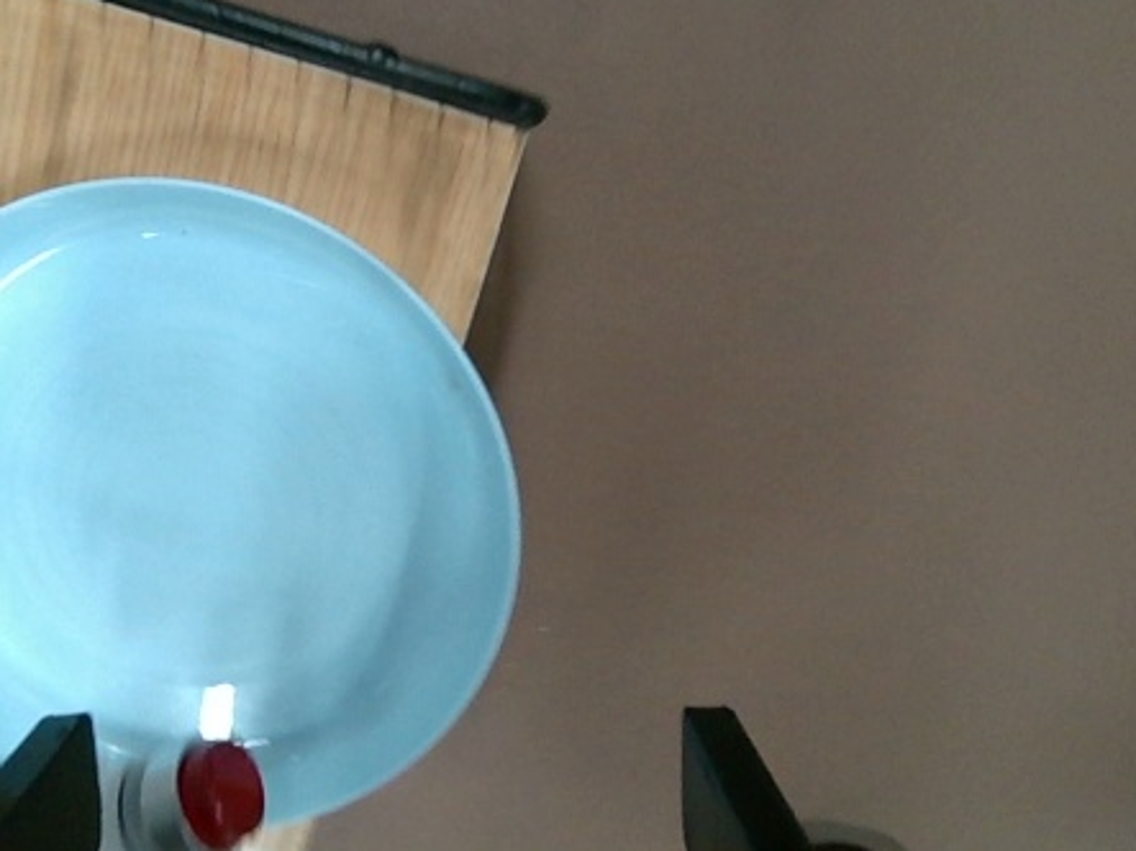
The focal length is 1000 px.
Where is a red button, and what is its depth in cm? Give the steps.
Position in the image: (219, 783)
Edge pixels: (220, 742), (220, 849)
Apparent span = 849 - 742 = 107 px
True span: about 2.4 cm
Distance = focal length * true span / apparent span = 1000 * 2.4 / 107 = 22.4 cm
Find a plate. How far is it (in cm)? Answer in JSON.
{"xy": [173, 478], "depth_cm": 26.0}
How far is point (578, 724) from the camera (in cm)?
46.7
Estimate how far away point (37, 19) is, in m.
0.242
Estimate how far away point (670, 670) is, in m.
0.458
